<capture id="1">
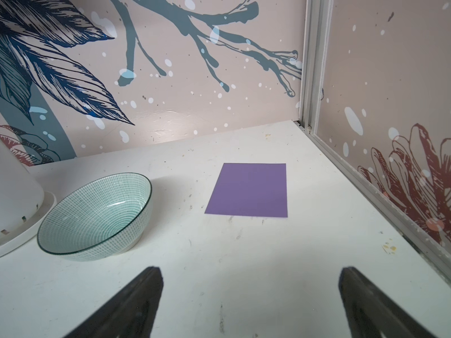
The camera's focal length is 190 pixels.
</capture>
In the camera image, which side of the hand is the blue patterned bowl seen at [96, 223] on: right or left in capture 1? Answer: left
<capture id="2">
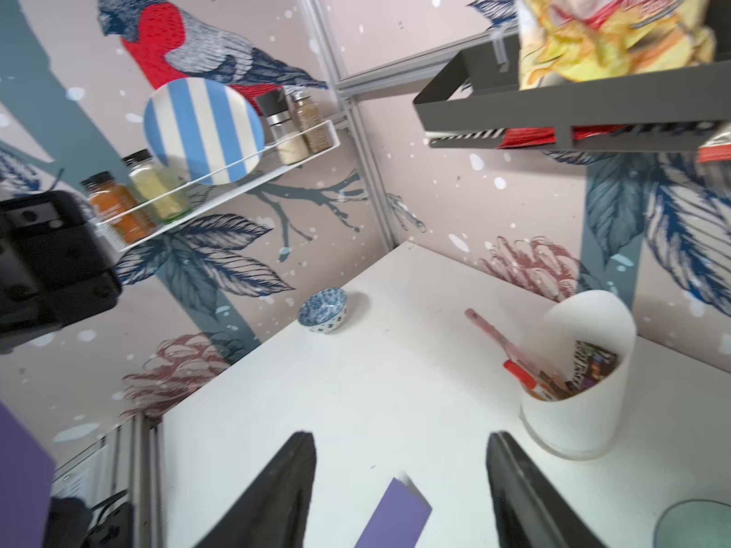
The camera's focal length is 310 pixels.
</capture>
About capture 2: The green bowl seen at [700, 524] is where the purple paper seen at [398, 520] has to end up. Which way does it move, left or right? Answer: right
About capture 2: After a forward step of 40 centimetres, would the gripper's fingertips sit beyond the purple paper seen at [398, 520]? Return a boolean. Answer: True
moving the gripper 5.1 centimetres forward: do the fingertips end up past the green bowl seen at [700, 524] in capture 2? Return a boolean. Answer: False
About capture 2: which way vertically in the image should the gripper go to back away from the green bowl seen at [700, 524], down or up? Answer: up
